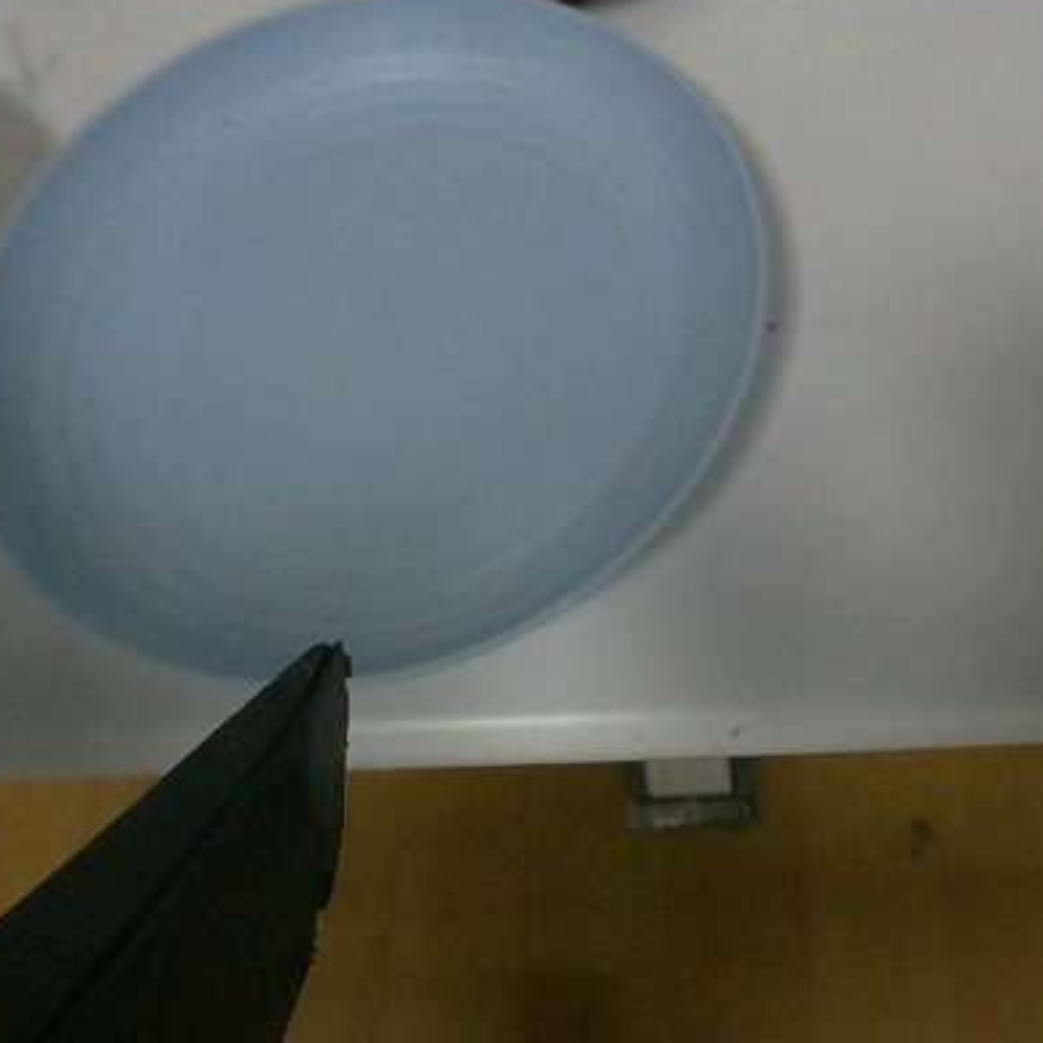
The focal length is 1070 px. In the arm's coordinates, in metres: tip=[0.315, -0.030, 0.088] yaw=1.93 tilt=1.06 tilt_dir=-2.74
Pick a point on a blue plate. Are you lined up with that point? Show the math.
Blue plate: pixel (361, 318)
Where the gripper would land if it went straight down: (736, 879)
Gap right in the picture ≈ -0.110 m
Gap up in the picture ≈ 0.157 m
Picture right, in the arm's axes = (cos(yaw), sin(yaw)) = (cos(1.93), sin(1.93)) = (-0.352, 0.936)
Picture up, in the arm's axes = (-sin(yaw), cos(yaw)) = (-0.936, -0.352)
Move = gap right × picture right + gap up × picture up = -0.110 × (-0.352, 0.936) + 0.157 × (-0.936, -0.352) = (-0.108, -0.158) m
Goal = tip + move = (0.315, -0.030) + (-0.108, -0.158) = (0.207, -0.188) m
Distance to move = √((-0.108)² + (-0.158)²) = 0.191 m
Lined up (within 0.02 m)? 0.191 ≥ 0.02, so no
